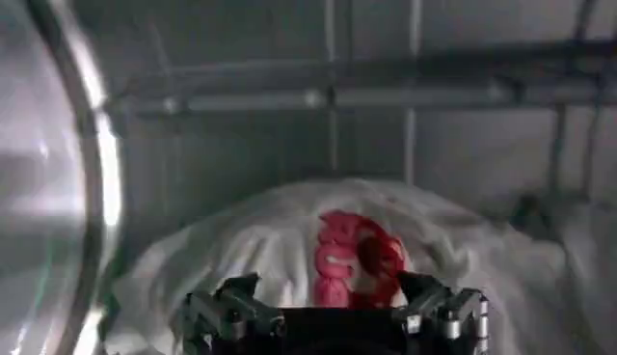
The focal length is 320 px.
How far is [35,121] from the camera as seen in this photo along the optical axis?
0.308 metres

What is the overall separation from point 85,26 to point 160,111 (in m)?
0.113

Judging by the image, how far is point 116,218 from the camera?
380 millimetres

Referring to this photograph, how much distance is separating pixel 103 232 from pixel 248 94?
240 mm

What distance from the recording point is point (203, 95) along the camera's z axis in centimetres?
33.5

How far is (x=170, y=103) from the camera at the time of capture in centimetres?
34.5

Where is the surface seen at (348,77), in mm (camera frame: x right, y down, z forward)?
(37, -98, 300)

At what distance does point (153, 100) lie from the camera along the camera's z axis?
1.143 ft

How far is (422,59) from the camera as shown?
280 mm

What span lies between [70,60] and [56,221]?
0.557 feet

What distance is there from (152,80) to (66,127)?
103 mm

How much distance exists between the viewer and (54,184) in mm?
330

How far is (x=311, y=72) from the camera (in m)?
0.308

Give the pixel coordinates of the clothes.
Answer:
(337,256)

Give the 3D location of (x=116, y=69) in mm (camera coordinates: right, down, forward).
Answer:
(-216, -125, 353)
